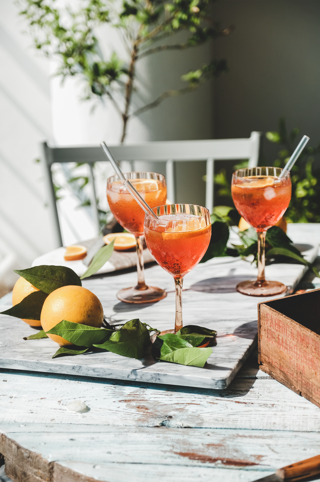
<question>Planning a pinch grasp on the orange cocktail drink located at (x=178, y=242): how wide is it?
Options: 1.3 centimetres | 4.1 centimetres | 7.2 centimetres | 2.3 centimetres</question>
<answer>7.2 centimetres</answer>
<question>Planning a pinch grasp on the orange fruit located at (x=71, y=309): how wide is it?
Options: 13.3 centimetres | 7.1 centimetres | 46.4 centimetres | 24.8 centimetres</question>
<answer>7.1 centimetres</answer>
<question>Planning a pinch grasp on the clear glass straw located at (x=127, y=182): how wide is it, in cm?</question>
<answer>0.7 centimetres</answer>
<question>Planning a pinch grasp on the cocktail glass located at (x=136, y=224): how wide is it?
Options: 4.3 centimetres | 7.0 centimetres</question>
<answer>7.0 centimetres</answer>
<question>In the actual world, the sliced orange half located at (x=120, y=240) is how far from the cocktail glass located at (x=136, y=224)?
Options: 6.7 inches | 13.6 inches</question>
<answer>6.7 inches</answer>
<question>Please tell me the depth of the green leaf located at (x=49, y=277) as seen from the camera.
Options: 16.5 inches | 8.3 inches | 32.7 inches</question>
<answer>32.7 inches</answer>
